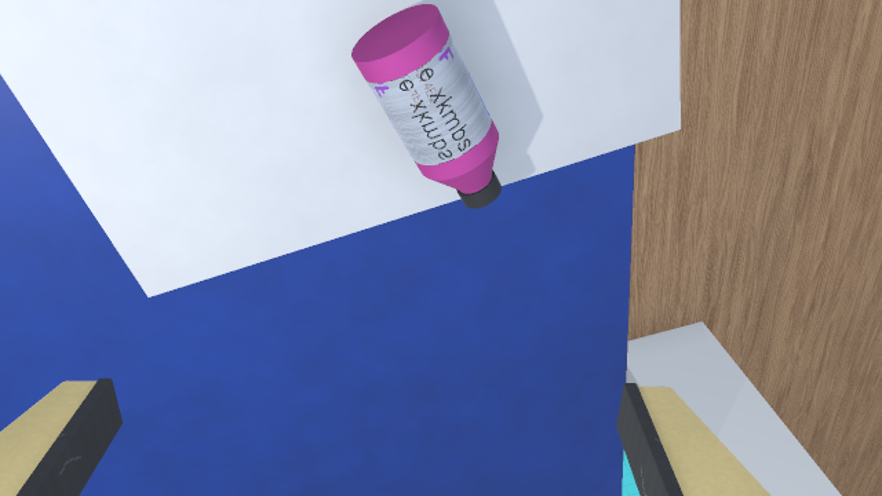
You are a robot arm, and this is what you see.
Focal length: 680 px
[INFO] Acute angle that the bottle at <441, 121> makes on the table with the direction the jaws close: 63 deg
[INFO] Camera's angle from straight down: 37 deg
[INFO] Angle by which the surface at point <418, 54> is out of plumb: 78 deg
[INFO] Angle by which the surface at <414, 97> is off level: 15 deg
